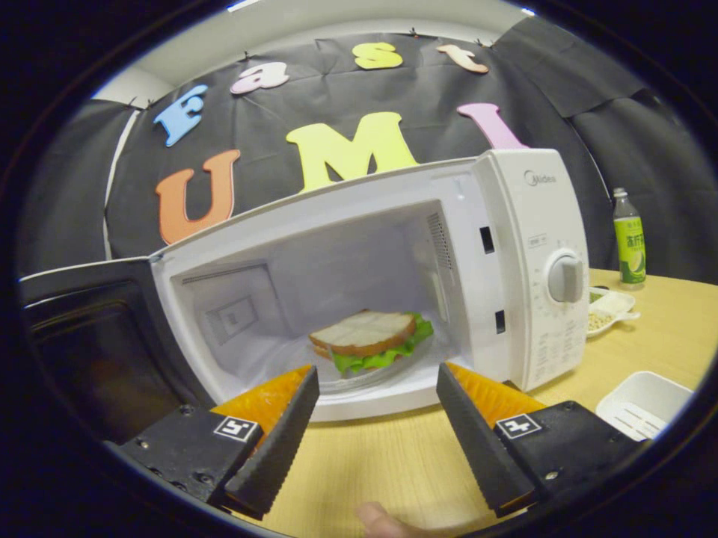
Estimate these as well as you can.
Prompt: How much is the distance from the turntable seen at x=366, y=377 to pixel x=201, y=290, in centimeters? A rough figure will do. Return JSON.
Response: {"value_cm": 22}

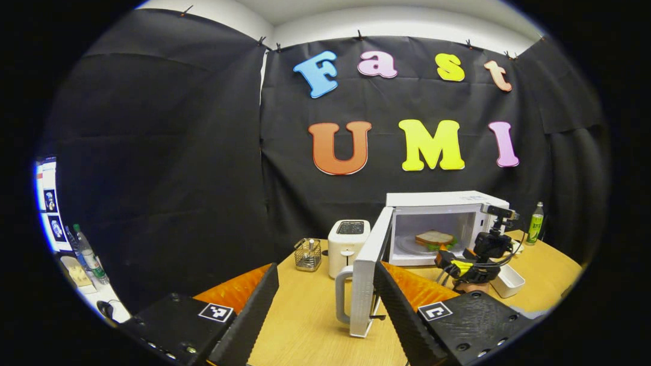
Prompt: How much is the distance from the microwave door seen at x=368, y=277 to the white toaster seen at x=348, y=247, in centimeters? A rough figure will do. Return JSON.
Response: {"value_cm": 28}

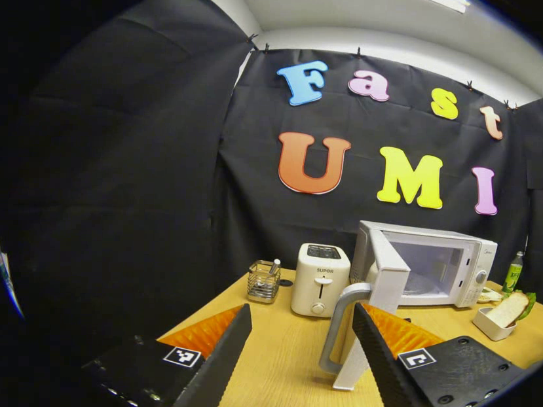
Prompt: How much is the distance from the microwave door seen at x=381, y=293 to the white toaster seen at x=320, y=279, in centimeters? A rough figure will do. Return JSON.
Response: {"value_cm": 27}

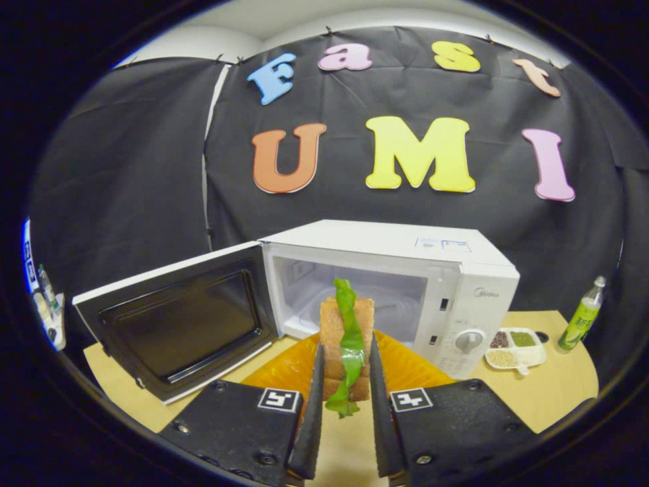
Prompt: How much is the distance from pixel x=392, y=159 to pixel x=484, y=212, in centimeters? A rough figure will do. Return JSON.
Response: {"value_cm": 36}

